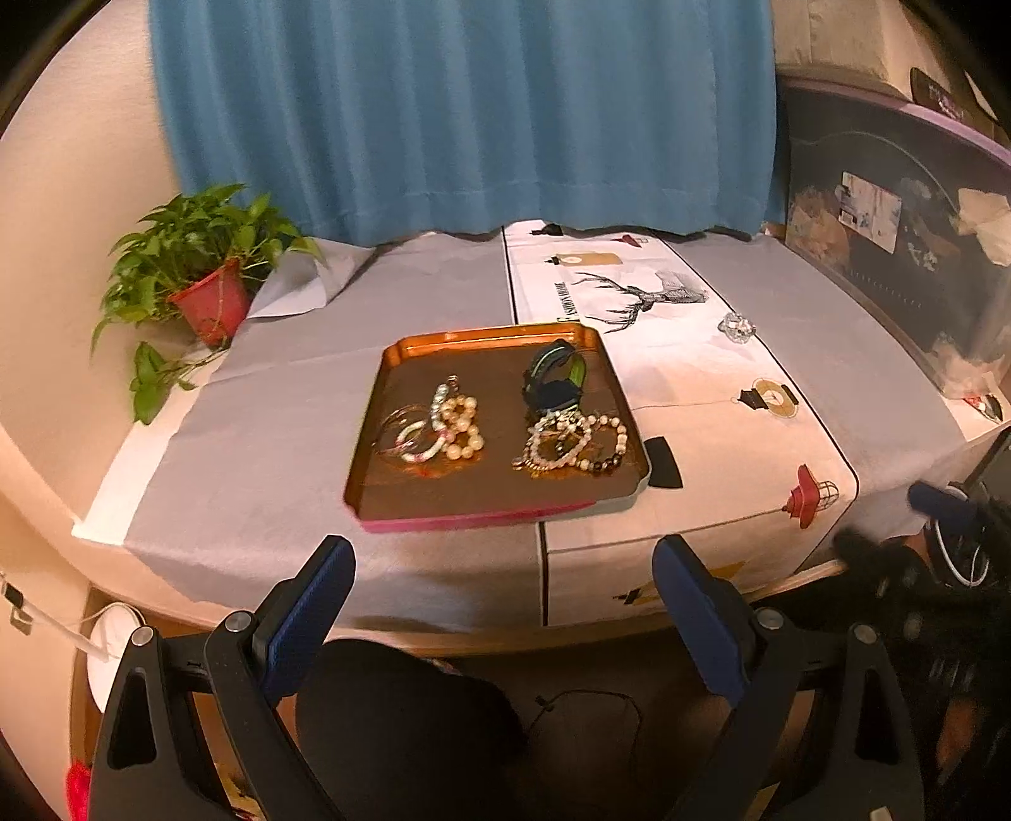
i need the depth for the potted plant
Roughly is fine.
19 inches
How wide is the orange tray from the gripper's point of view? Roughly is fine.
10 inches
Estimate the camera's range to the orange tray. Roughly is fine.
13 inches
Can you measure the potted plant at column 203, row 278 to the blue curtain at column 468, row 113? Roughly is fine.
22 inches
